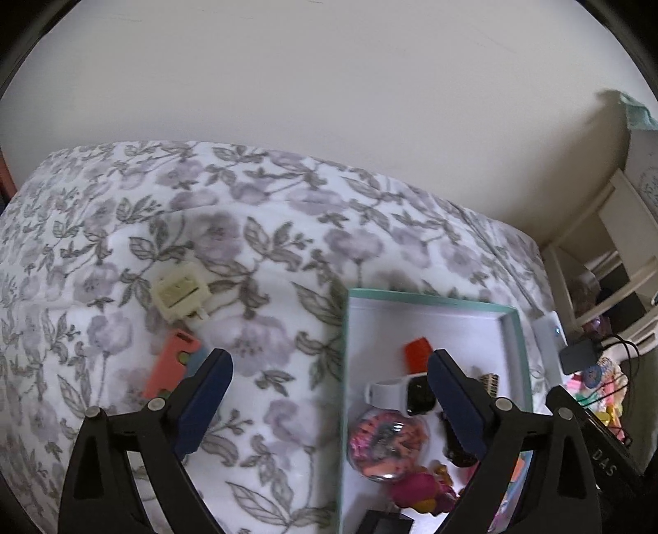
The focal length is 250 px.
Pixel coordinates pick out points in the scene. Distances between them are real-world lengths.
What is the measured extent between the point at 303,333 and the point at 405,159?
0.309m

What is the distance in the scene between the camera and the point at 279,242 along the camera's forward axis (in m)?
0.271

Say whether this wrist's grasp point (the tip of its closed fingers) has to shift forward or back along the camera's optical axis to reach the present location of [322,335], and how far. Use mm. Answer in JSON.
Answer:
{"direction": "forward", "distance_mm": 101}

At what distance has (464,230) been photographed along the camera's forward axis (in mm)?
349

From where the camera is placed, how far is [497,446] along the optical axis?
0.046 meters

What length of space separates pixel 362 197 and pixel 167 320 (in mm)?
282

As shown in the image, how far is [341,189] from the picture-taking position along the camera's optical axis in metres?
0.334

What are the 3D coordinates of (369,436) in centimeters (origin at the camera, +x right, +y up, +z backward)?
(3.2, -12.0, -17.0)

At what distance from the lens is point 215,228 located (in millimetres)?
264

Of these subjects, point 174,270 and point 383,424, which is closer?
point 383,424

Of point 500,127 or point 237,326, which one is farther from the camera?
point 500,127

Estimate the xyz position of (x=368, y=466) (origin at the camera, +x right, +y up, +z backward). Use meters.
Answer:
(0.031, -0.140, -0.154)

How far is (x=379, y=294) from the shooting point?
0.234m

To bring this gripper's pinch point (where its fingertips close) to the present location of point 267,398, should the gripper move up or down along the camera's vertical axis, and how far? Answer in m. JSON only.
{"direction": "down", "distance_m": 0.063}

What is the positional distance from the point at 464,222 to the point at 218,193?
1.220ft

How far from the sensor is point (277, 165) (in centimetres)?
33.6

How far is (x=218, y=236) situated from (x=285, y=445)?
222 mm

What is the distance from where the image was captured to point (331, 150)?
35.5 centimetres

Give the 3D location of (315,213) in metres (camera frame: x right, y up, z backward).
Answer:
(-0.015, 0.084, -0.300)

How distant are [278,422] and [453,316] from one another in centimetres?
21.8

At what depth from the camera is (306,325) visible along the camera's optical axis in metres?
0.233

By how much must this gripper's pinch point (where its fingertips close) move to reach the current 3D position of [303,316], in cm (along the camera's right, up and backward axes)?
(-2.3, 0.3, -10.5)

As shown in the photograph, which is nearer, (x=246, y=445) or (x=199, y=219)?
(x=246, y=445)

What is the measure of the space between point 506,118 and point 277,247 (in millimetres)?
392

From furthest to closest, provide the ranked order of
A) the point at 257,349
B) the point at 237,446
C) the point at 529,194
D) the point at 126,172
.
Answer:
the point at 529,194 > the point at 126,172 > the point at 257,349 > the point at 237,446

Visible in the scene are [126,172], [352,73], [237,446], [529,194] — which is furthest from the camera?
[529,194]

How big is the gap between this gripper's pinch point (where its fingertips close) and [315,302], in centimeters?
11.6
